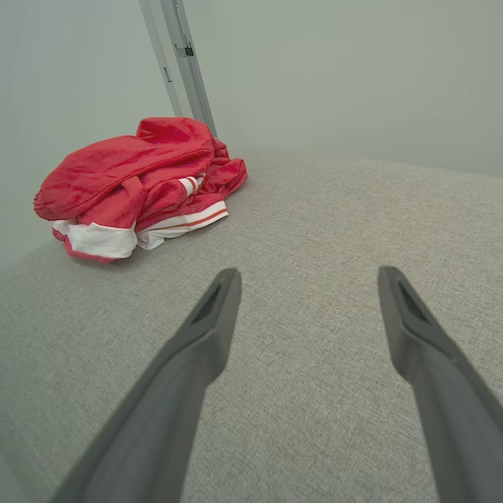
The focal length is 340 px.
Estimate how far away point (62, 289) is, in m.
0.343
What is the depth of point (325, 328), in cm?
24.5
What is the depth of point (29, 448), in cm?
24.2
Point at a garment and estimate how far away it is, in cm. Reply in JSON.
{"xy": [140, 189], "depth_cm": 33.0}
